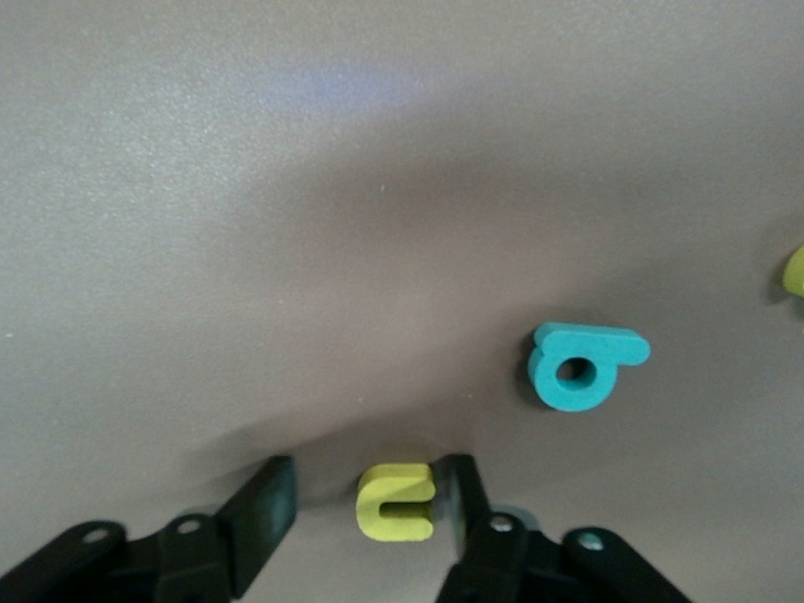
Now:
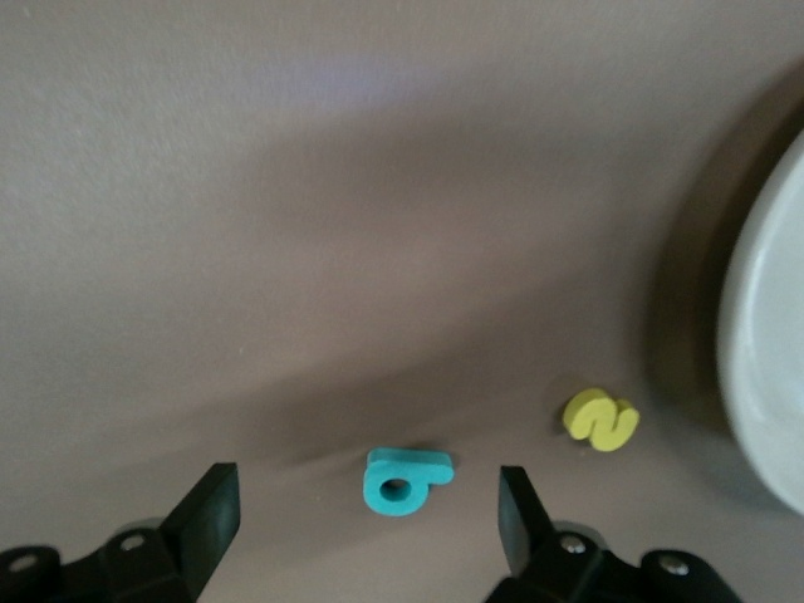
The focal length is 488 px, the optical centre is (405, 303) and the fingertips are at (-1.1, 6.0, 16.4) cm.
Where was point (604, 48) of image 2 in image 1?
out of view
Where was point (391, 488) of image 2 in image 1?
[570, 371]
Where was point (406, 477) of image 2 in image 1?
[589, 356]
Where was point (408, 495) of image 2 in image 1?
[593, 381]
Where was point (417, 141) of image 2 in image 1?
out of view
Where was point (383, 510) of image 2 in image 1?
[563, 403]
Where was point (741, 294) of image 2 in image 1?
out of view
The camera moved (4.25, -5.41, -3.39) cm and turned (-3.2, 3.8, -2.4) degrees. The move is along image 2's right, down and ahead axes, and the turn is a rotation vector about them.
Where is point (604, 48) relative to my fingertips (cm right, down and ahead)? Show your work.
In image 1: out of view, so can't triangulate
Depth by eye ≈ 14.5 cm
Right of the camera ≈ 6.0 cm
Down from the camera ≈ -7.7 cm
From the fingertips = (right, down, depth) - fingertips = (6.0, -7.7, 14.5) - (-1.1, 6.0, 16.4) = (7.1, -13.7, -1.9) cm
If I closed now, would that point be between the fingertips? no
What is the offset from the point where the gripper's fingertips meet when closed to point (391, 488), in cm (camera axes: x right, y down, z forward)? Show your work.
In image 1: (570, 371)
Lens distortion: small
Corrected for the turn = (570, 371) rotated by (3.2, -3.8, 2.4) degrees = (531, 348)
Shift in x = 531 - 391 = 140 px
Pixels from centre = 531 - 405 = 126 px
Depth = (focal length * move right - pixels from centre * move ahead) / shift = (488 * 4.25 - 126 * (-3.39)) / 140 = (2074 - (-427.14)) / 140 = 2501.14 / 140 = 17.9 cm
Right of the camera = (x - centre x) * depth / focal length = (391 - 405) * 17.9 / 488 = -0.5 cm
Down from the camera = (y - centre y) * depth / focal length = (488 - 303) * 17.9 / 488 = 6.8 cm
From the fingertips = (right, down, depth) - fingertips = (-0.5, 6.8, 17.9) - (-1.1, 6.0, 16.4) = (0.6, 0.8, 1.5) cm
If I closed now, would that point be between the fingertips? maybe
